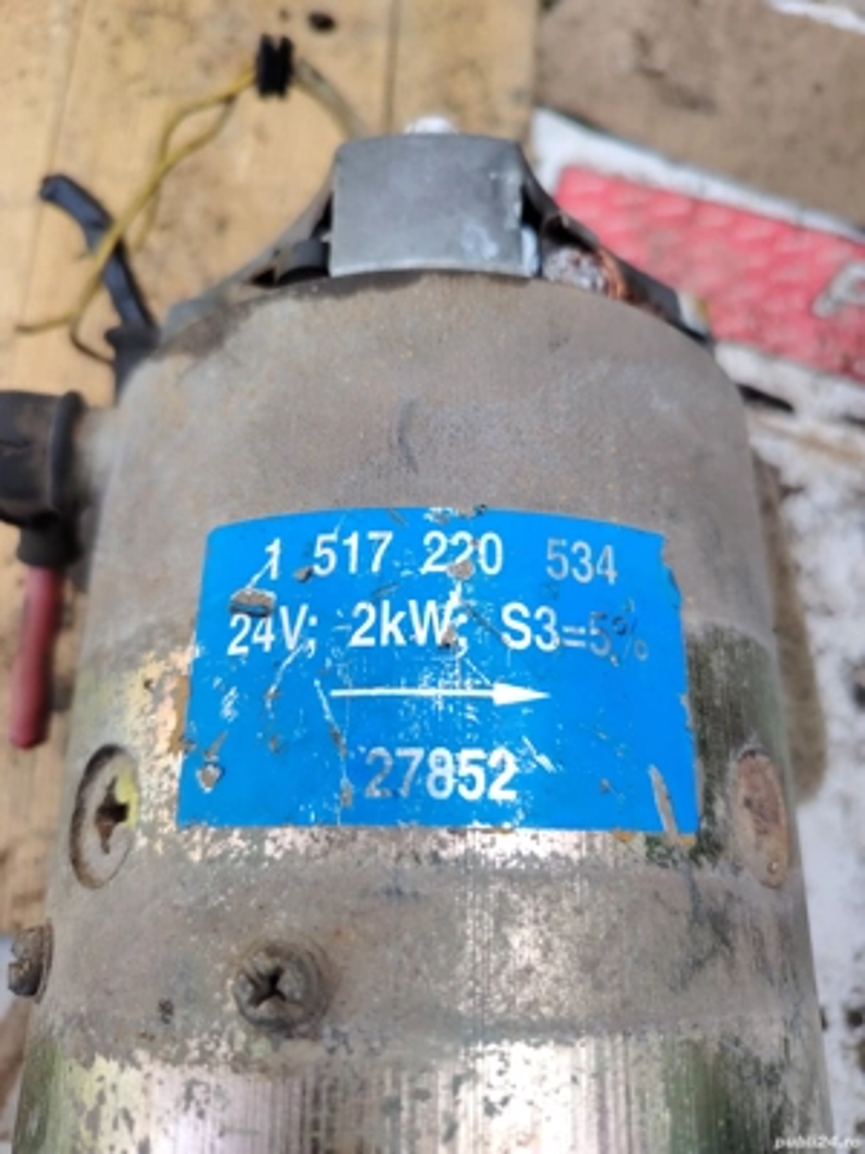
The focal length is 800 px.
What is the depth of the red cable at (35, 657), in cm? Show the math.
Opposite edges: (45, 568), (23, 748)
Physical span ~ 3.2 cm
Span in the image = sqrt((45 - 23)**2 + (748 - 568)**2) = 181 px
Depth = focal length * physical span / span in the image = 800 * 3.2 / 181 = 14.1 cm
